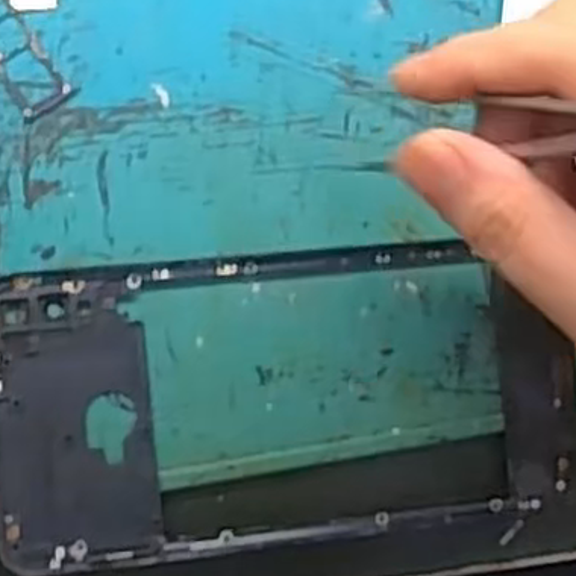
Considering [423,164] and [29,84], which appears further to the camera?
[29,84]

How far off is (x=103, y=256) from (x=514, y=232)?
0.401ft

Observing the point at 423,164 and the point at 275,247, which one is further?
the point at 275,247

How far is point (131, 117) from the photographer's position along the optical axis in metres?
0.302

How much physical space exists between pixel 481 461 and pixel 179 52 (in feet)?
0.501

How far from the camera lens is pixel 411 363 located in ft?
1.046

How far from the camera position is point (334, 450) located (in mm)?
313

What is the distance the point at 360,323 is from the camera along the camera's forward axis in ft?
1.036

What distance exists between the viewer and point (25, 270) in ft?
0.969

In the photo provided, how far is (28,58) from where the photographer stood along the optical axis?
29.6 centimetres

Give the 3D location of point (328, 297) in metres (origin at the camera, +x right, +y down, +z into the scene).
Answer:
(0.012, 0.003, 0.314)

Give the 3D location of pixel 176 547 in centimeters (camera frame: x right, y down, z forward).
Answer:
(-3.2, 7.5, 29.8)

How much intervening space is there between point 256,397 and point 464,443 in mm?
67

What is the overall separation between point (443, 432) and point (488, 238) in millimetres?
101

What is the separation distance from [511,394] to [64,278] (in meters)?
0.140

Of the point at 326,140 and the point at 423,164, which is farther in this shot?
the point at 326,140

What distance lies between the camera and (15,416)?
0.292 m

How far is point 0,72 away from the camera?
295mm

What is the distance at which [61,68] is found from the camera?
0.298m

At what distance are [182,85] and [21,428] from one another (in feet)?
0.357

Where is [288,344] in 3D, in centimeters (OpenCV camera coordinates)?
(0.0, 1.7, 31.1)
